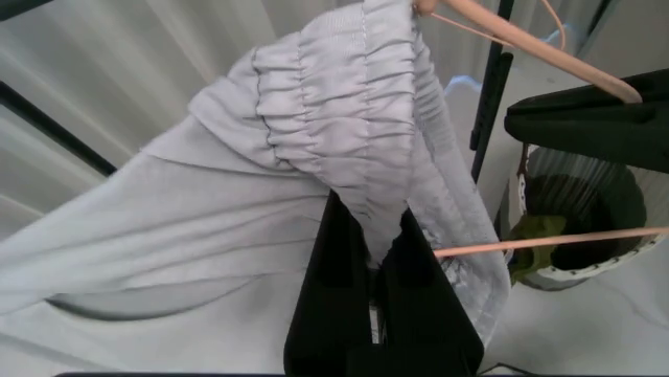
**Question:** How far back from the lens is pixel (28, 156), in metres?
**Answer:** 1.107 m.

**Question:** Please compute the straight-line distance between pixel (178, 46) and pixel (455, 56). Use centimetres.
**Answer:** 109.3 cm.

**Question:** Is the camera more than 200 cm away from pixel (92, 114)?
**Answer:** Nope.

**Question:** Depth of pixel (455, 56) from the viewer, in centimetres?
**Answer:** 144.5 cm.

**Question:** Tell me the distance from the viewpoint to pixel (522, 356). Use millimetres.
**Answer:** 1026 mm.

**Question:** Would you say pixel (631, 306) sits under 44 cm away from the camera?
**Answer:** Nope.

